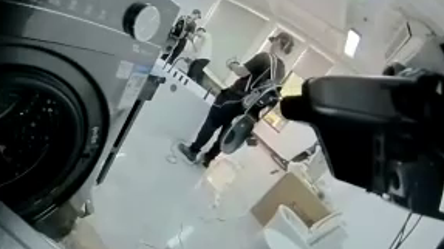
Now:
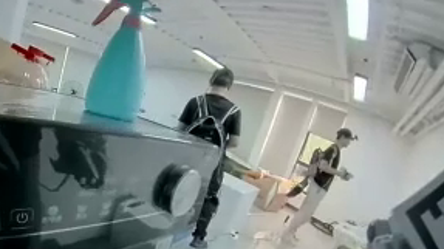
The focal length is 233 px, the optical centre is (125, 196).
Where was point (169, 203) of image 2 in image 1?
[133, 28]
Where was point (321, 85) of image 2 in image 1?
[315, 29]
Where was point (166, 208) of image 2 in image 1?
[130, 32]
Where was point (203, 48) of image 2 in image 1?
out of view
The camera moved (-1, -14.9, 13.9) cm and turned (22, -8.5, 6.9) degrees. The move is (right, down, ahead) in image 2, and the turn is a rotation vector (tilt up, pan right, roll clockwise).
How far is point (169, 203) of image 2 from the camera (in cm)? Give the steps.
Match in image 1: (133, 28)
Lens distortion: too large to triangulate
Estimated depth ~ 28.1 cm
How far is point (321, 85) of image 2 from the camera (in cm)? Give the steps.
Match in image 1: (315, 29)
Lens distortion: too large to triangulate
Estimated depth ~ 378.5 cm
